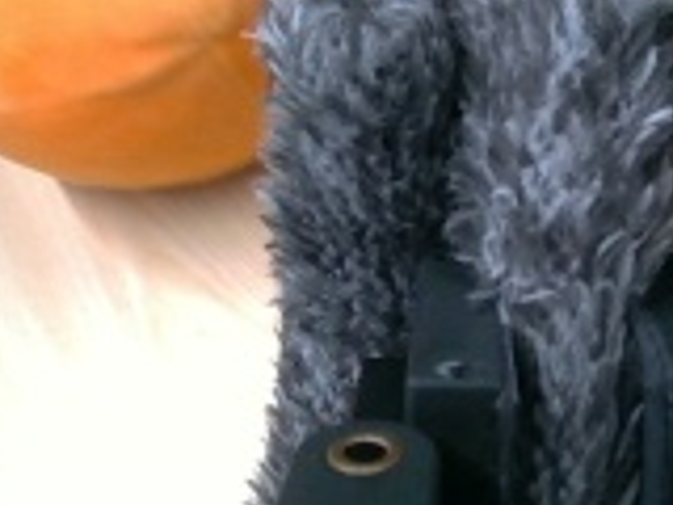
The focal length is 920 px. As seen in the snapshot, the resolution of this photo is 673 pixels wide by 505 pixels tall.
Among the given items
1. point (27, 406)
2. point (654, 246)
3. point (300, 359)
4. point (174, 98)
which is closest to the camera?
point (654, 246)

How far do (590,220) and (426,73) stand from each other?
0.020 m

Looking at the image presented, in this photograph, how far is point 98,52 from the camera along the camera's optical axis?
0.737 ft

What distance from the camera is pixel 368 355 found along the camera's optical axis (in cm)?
9.0

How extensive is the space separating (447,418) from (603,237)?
0.066 ft

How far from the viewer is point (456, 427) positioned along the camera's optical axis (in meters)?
0.072

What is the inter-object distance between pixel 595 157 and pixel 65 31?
17.7cm

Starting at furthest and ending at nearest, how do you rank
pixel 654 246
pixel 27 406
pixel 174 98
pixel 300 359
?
pixel 27 406, pixel 174 98, pixel 300 359, pixel 654 246

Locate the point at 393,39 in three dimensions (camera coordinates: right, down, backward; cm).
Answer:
(0.5, -1.9, -8.0)

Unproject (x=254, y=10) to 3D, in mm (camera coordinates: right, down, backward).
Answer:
(-19, -59, -227)

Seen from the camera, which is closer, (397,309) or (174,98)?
(397,309)

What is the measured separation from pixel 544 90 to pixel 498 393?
2.6 cm

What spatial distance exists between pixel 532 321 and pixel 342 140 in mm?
24

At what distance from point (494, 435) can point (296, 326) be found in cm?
3.0

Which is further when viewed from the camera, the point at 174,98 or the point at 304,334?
the point at 174,98

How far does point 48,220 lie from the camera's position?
306 millimetres

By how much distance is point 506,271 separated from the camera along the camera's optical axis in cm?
8.0

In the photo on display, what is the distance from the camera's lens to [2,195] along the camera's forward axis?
1.056 ft

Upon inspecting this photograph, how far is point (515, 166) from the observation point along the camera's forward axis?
7.8 cm

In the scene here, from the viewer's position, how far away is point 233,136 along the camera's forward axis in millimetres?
251

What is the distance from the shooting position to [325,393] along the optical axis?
0.311 ft

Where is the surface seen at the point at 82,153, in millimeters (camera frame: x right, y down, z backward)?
(-65, -26, -247)
